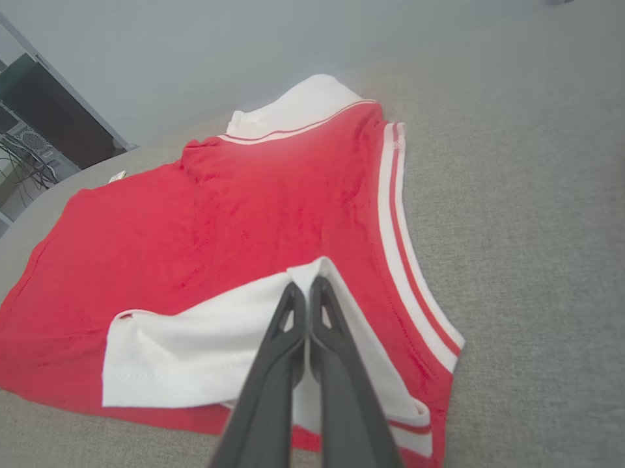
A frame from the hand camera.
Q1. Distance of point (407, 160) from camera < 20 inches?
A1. Yes

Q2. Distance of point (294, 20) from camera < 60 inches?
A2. Yes

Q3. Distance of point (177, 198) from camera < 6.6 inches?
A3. No

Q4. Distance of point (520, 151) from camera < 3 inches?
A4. No

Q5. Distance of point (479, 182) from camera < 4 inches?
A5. No

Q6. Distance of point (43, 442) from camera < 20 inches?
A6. Yes

